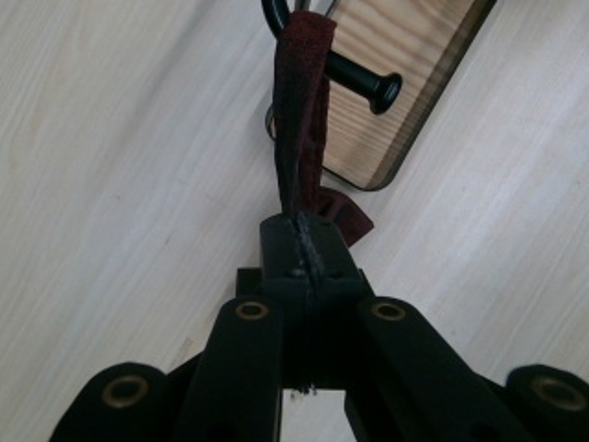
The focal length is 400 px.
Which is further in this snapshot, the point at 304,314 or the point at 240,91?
the point at 240,91

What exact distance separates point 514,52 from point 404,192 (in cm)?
13.2

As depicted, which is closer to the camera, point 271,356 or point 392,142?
point 271,356

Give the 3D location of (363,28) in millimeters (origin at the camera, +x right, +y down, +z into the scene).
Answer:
(50, -142, 298)

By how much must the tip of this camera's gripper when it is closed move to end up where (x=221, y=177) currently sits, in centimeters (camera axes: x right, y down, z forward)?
(-5.6, -4.1, 19.3)

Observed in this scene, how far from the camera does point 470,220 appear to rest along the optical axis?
0.313 m

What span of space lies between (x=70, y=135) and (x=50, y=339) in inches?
6.56

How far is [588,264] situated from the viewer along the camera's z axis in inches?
12.42

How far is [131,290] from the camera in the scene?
30.8cm

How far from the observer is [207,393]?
0.054 m

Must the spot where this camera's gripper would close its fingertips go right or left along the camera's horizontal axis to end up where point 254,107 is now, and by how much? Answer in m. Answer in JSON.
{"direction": "left", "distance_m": 0.031}

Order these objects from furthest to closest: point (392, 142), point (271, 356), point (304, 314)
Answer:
point (392, 142), point (304, 314), point (271, 356)

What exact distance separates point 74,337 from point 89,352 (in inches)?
0.67

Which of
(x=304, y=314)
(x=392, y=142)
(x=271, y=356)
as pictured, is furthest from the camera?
(x=392, y=142)

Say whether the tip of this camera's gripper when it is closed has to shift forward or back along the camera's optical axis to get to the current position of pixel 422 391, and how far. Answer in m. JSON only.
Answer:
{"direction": "back", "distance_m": 0.058}

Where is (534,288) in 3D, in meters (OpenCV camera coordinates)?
(0.179, 0.050, 0.315)

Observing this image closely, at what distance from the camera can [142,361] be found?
1.015 feet

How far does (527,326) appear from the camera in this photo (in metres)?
0.316

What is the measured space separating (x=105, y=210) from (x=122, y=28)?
14.4 cm

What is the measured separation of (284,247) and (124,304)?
25.2cm

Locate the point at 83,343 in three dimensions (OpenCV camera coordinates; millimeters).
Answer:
(-171, 99, 308)

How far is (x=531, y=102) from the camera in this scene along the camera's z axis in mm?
312

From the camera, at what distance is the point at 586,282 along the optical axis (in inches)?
12.43

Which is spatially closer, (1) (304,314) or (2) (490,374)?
(1) (304,314)

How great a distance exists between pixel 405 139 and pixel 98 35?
25.1 centimetres

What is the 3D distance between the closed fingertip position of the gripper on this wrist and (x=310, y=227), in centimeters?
1.4

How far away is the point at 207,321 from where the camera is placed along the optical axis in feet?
1.016
